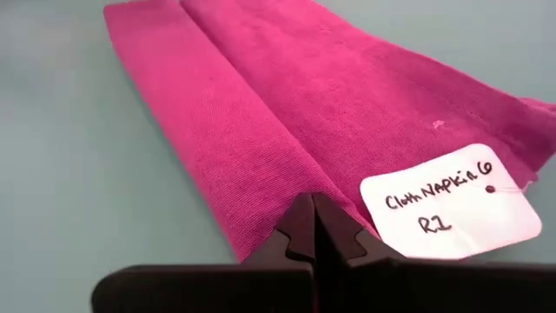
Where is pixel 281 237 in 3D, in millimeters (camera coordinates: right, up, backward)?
(0, -20, -69)

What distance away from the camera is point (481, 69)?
149mm

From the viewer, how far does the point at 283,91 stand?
148 mm

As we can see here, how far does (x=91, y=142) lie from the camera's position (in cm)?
15.1

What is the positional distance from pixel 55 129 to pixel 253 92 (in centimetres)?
11.7

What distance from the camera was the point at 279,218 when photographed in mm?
109

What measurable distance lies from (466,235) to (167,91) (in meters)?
0.151

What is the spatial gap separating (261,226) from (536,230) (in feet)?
0.335

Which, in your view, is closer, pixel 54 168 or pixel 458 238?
pixel 458 238

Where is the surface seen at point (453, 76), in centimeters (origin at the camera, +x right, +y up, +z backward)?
(8.5, 4.0, -13.6)

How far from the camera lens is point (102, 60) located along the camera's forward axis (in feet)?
0.590

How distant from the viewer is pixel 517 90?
14.0 cm

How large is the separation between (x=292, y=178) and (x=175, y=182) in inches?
2.30

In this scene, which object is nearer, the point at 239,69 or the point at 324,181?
the point at 324,181

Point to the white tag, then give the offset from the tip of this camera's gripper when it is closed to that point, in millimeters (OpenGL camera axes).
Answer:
(452, 202), offset (58, 1, -2)

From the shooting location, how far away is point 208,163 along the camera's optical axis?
0.125 metres

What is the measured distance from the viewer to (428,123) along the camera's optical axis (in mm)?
130
